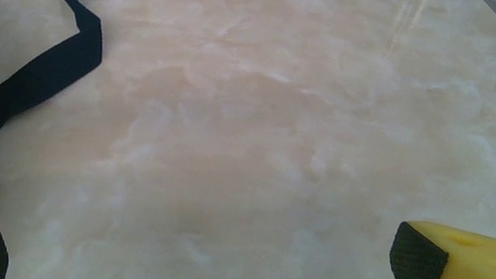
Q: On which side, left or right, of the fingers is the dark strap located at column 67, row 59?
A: left
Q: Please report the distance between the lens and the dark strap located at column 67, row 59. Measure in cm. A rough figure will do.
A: around 24cm
